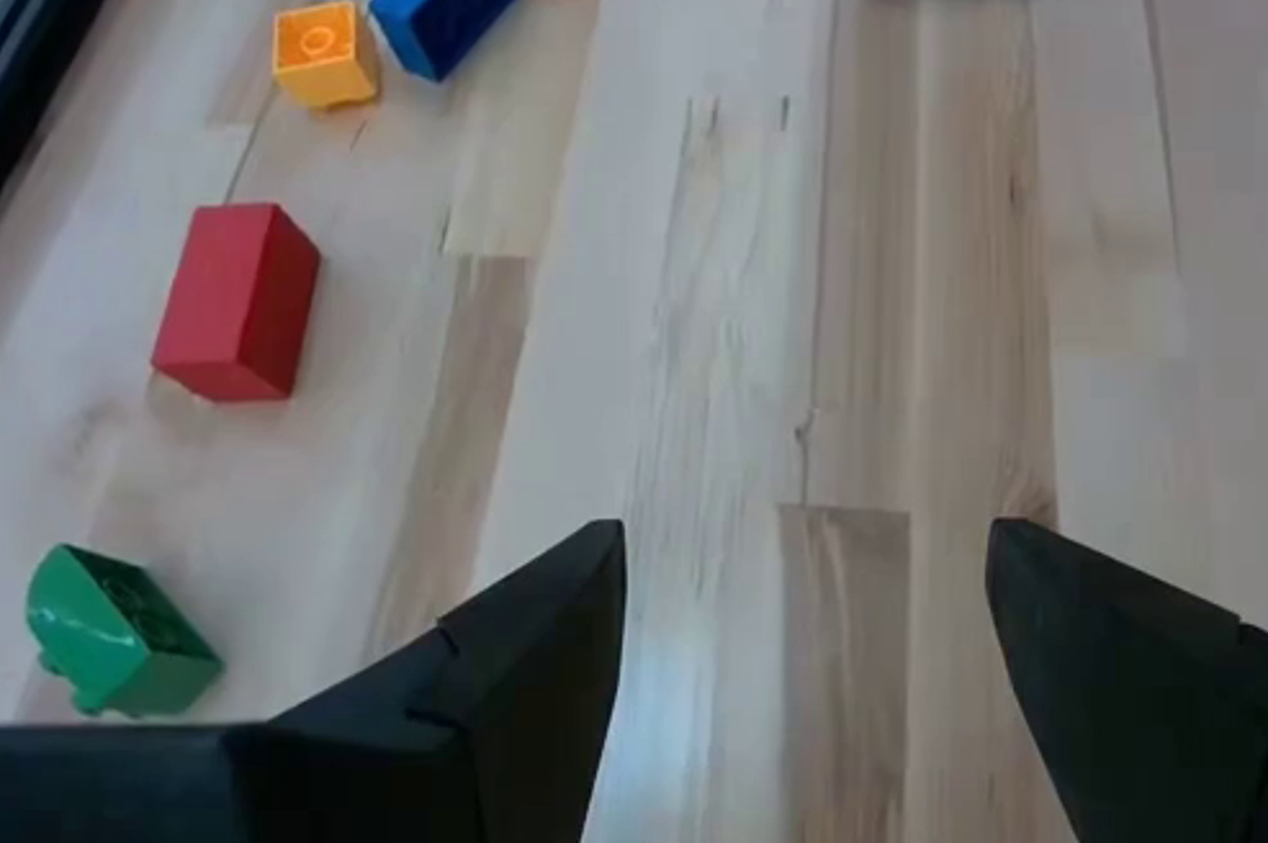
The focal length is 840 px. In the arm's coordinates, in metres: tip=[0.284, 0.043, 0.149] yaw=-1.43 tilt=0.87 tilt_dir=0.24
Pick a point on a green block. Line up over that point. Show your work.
Green block: at (119, 633)
Where the gripper would land: (822, 729)
Gap right in the image: about -0.187 m
Gap up in the image: about 0.020 m
Image right, in the arm's axes = (cos(yaw), sin(yaw)) = (cos(-1.43), sin(-1.43)) = (0.140, -0.990)
Image up, in the arm's axes = (-sin(yaw), cos(yaw)) = (0.990, 0.140)
Move = gap right * image right + gap up * image up = -0.187 * (0.140, -0.990) + 0.020 * (0.990, 0.140) = (-0.006, 0.188) m
Goal = tip + move = (0.284, 0.043) + (-0.006, 0.188) = (0.278, 0.231) m
Distance to move = sqrt((-0.006)^2 + 0.188^2) = 0.188 m
Lined up to begin with (within 0.02 m)? 0.188 >= 0.02, so no
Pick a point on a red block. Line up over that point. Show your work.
Red block: at (235, 299)
Where the gripper would land: (822, 729)
Gap right in the image: about -0.179 m
Gap up in the image: about 0.124 m
Image right, in the arm's axes = (cos(yaw), sin(yaw)) = (cos(-1.43), sin(-1.43)) = (0.140, -0.990)
Image up, in the arm's axes = (-sin(yaw), cos(yaw)) = (0.990, 0.140)
Move = gap right * image right + gap up * image up = -0.179 * (0.140, -0.990) + 0.124 * (0.990, 0.140) = (0.098, 0.195) m
Goal = tip + move = (0.284, 0.043) + (0.098, 0.195) = (0.382, 0.238) m
Distance to move = sqrt(0.098^2 + 0.195^2) = 0.218 m
Lined up to begin with (within 0.02 m)? 0.218 >= 0.02, so no
